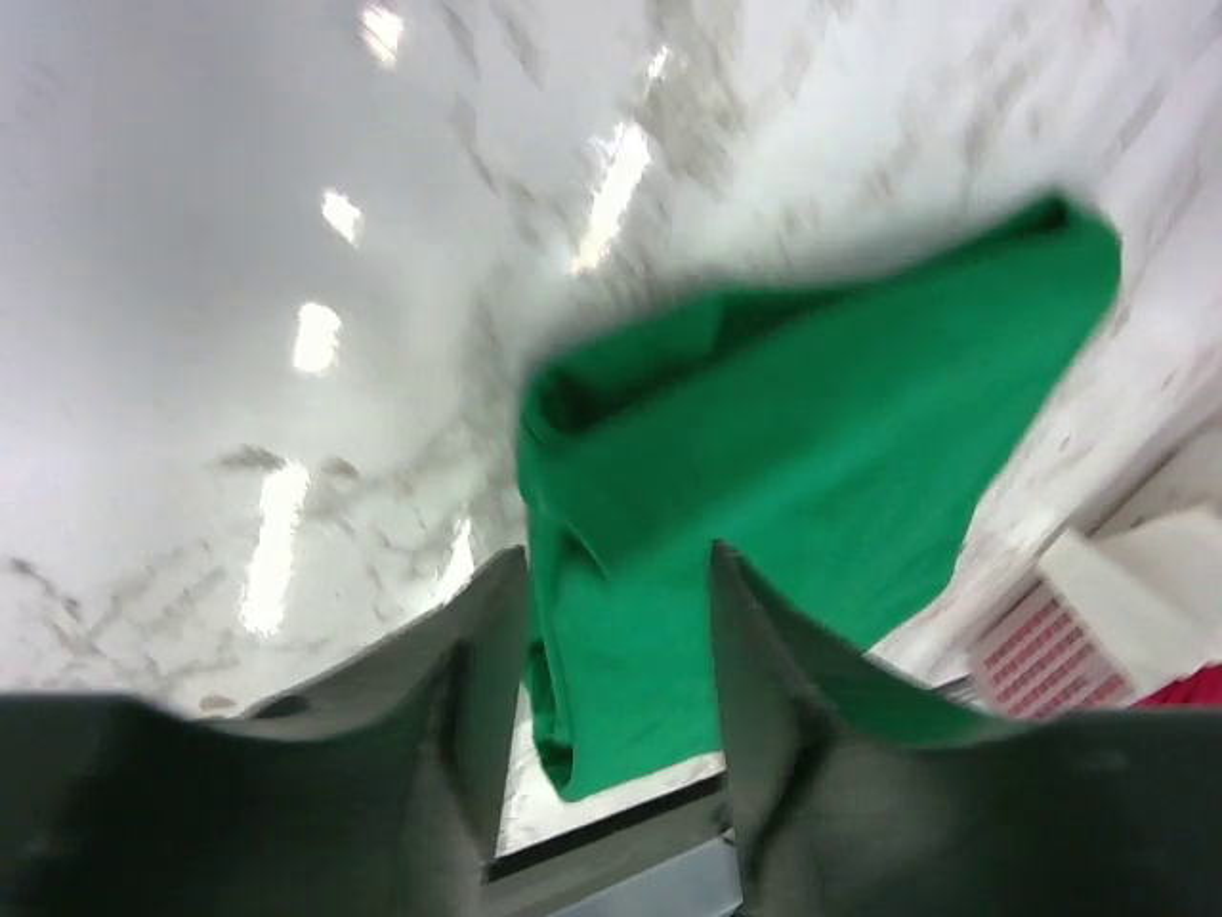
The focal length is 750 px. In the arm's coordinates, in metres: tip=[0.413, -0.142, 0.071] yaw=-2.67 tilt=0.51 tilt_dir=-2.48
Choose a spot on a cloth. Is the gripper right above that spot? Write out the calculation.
Cloth: at (829, 430)
Going straight down, the gripper lands at: (533, 439)
Gap right in the image ≈ 0.070 m
Gap up in the image ≈ -0.010 m
Image right, in the arm's axes = (cos(yaw), sin(yaw)) = (cos(-2.67), sin(-2.67)) = (-0.891, -0.454)
Image up, in the arm's axes = (-sin(yaw), cos(yaw)) = (0.454, -0.891)
Move = gap right × image right + gap up × image up = 0.070 × (-0.891, -0.454) + (-0.010) × (0.454, -0.891) = (-0.067, -0.023) m
Target = tip + move = (0.413, -0.142) + (-0.067, -0.023) = (0.346, -0.165) m
Length of the move = √((-0.067)² + (-0.023)²) = 0.071 m
Lined up (within 0.02 m)? 0.071 ≥ 0.02, so no
